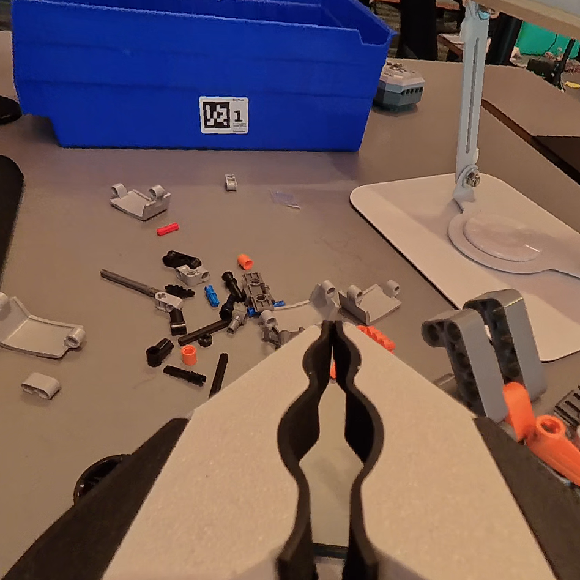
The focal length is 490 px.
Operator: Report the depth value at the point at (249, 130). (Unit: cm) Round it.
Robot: about 47 centimetres
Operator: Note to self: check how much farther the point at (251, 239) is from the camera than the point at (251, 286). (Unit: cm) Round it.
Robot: about 5 centimetres
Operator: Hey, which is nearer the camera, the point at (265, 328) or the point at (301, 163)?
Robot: the point at (265, 328)
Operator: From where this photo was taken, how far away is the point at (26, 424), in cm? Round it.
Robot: about 23 centimetres
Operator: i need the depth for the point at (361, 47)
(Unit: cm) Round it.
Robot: about 44 centimetres
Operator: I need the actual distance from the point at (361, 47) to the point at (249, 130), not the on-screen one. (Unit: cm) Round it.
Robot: about 12 centimetres
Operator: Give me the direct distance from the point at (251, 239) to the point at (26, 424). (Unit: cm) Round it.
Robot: about 19 centimetres
